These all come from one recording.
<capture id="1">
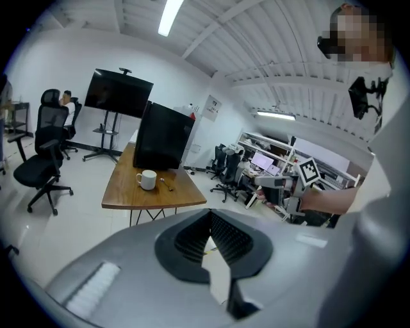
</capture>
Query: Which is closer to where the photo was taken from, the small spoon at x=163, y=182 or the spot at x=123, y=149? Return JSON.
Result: {"value": "small spoon at x=163, y=182"}
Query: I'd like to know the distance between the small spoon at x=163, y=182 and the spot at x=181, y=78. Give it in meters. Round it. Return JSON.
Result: {"value_m": 2.4}
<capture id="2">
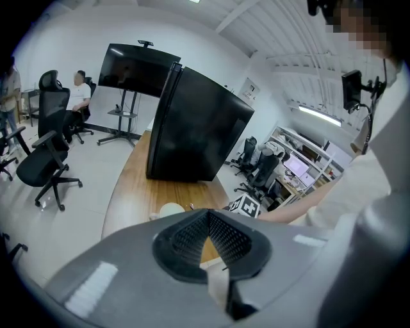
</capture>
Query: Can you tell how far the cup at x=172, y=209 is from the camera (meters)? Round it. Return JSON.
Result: {"value_m": 0.3}
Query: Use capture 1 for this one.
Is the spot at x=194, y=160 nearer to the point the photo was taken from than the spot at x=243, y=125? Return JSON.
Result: {"value": true}
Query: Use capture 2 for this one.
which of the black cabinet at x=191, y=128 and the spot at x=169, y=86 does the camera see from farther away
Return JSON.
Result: {"value": "black cabinet at x=191, y=128"}
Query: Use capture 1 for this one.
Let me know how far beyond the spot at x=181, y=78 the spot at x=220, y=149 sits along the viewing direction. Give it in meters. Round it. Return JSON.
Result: {"value_m": 1.0}
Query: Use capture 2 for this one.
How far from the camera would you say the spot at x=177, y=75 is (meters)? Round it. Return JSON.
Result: {"value_m": 0.2}
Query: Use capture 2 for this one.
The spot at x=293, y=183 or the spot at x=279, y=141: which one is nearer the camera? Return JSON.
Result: {"value": "spot at x=293, y=183"}
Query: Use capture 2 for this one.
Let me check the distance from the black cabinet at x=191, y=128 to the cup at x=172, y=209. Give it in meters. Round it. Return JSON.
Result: {"value_m": 0.3}
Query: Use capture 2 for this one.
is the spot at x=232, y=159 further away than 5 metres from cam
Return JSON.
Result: {"value": false}
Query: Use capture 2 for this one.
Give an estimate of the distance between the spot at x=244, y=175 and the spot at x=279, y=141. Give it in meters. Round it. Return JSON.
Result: {"value_m": 1.7}
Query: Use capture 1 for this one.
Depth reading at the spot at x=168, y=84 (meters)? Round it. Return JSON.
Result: {"value_m": 1.7}
